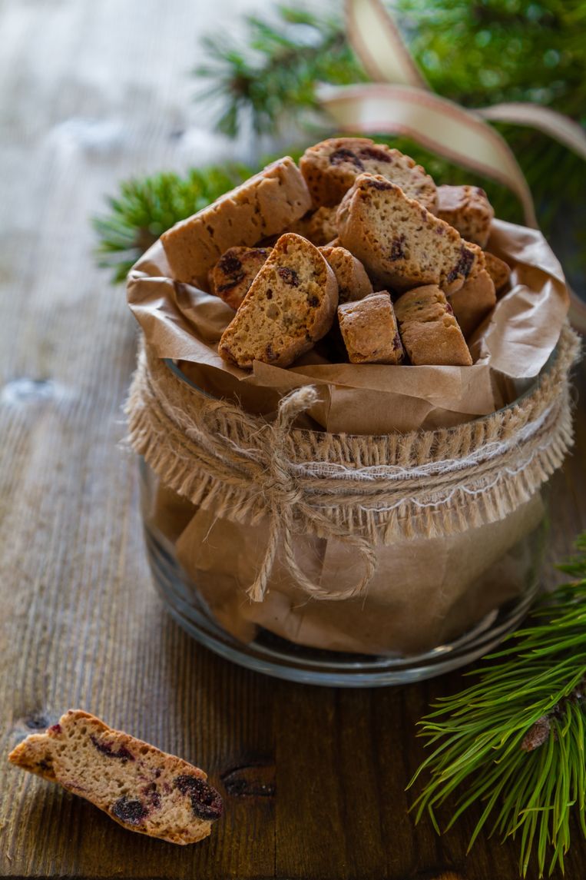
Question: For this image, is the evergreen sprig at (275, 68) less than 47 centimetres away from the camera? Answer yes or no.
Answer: No.

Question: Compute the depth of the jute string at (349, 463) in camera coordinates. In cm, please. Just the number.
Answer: 42.6

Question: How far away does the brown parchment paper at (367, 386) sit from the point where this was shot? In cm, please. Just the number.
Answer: 41.9

